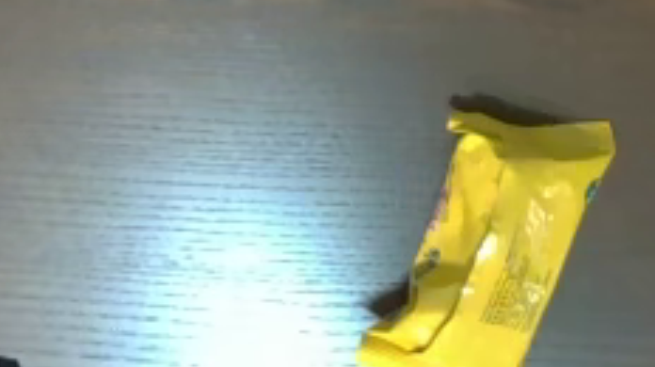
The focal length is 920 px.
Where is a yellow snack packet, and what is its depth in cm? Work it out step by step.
Location: (450, 348)
Edges: (431, 228), (556, 278)
Apparent span = sqrt((556 - 431)^2 + (278 - 228)^2) = 135 px
Actual span: about 5.1 cm
Depth = focal length * actual span / apparent span = 920 * 5.1 / 135 = 34.8 cm
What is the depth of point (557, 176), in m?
0.337
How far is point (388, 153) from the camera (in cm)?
35.7
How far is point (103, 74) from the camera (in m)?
0.344
